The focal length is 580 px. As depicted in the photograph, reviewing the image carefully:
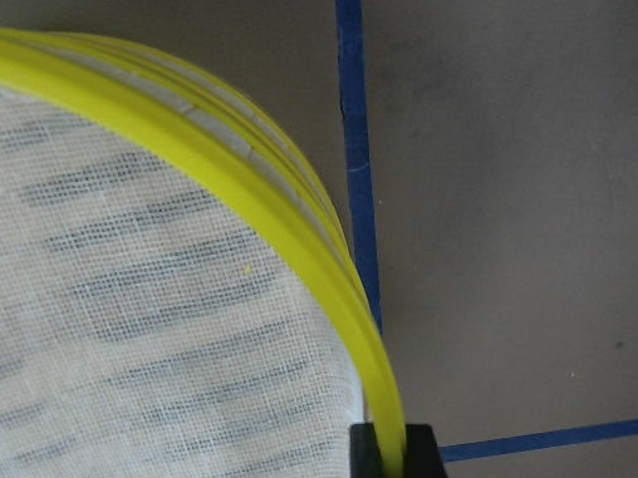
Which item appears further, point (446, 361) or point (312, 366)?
point (446, 361)

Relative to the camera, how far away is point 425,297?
0.266 metres

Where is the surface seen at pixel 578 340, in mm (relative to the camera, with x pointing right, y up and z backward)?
(126, -49, -278)

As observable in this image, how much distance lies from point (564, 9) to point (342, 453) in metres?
0.190

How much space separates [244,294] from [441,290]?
12.9cm

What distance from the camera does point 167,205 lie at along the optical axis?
0.153m

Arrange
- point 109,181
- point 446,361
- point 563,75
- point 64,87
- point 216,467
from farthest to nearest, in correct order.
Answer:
point 446,361 → point 563,75 → point 216,467 → point 109,181 → point 64,87

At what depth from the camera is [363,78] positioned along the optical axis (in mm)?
234

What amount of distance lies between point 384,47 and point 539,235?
108 mm

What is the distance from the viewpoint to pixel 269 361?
16.6 cm

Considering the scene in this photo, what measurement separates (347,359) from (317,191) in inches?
3.53

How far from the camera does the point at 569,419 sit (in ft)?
0.957

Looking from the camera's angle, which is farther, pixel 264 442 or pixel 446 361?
pixel 446 361

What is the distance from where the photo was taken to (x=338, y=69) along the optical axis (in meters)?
0.233

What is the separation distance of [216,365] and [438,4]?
160mm

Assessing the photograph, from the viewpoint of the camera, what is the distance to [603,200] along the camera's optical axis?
25.6 centimetres

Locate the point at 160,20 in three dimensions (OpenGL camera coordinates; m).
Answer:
(-0.059, 0.082, -0.224)

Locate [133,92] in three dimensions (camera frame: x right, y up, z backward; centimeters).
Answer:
(-3.5, 2.8, -11.3)

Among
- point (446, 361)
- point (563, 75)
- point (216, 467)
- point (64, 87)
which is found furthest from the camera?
point (446, 361)

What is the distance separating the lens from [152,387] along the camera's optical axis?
170mm

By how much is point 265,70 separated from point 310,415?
13.5cm

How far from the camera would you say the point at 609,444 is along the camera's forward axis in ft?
0.979

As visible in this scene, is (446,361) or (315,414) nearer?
(315,414)
